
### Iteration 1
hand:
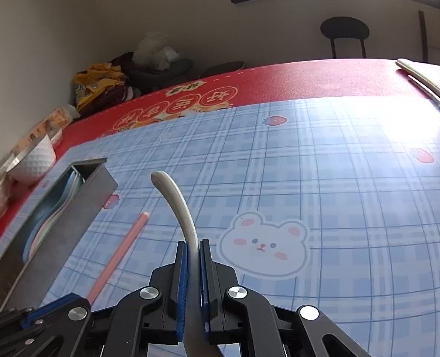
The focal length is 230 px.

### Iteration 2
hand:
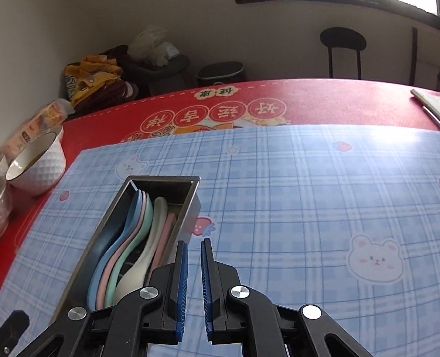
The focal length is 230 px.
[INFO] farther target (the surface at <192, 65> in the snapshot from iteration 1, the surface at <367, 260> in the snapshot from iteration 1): the surface at <192, 65> in the snapshot from iteration 1
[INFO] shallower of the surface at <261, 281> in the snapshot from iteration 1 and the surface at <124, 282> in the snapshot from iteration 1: the surface at <261, 281> in the snapshot from iteration 1
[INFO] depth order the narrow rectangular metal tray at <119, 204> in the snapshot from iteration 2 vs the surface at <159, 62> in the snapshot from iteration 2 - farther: the surface at <159, 62> in the snapshot from iteration 2
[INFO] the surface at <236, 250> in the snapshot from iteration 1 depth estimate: 15.7 cm
